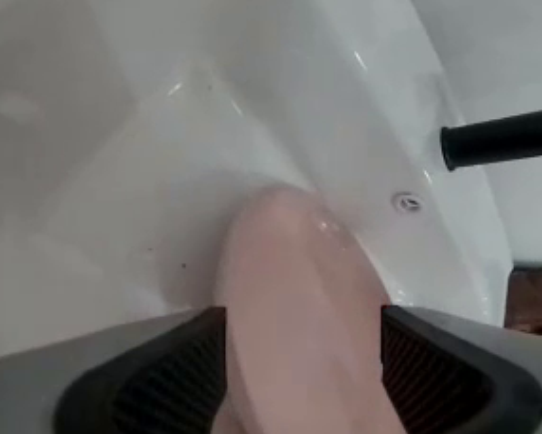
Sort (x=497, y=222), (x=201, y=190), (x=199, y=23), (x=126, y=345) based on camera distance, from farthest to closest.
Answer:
(x=497, y=222) > (x=201, y=190) > (x=199, y=23) > (x=126, y=345)

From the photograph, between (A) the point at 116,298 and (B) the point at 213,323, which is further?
(A) the point at 116,298

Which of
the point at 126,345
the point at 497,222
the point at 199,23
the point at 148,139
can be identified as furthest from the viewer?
the point at 497,222

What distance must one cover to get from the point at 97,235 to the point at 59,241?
2.4 cm

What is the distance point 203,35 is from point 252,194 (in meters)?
0.128

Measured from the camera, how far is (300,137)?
0.758 feet

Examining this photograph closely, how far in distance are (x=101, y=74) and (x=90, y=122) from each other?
1.16 inches

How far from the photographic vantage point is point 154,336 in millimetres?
83

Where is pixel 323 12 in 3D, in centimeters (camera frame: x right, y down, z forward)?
(3.0, -12.7, 14.8)

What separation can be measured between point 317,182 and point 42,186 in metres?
0.216

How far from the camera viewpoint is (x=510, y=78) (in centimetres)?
21.9

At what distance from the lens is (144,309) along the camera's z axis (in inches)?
7.76

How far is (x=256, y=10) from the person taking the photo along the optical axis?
0.503ft

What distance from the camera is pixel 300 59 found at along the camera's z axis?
0.578ft

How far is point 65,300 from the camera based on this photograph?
16.8 centimetres

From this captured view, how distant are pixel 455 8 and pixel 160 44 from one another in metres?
0.268

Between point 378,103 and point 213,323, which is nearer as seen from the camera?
point 213,323

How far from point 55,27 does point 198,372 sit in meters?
0.151

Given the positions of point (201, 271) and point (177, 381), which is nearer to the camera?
point (177, 381)

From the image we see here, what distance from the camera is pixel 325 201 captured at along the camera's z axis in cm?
28.5

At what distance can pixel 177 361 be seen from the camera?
7.8cm

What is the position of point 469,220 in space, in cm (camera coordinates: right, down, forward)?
(22.7, 1.1, 28.6)

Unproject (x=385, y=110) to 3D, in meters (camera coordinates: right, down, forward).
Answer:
(0.084, -0.078, 0.190)
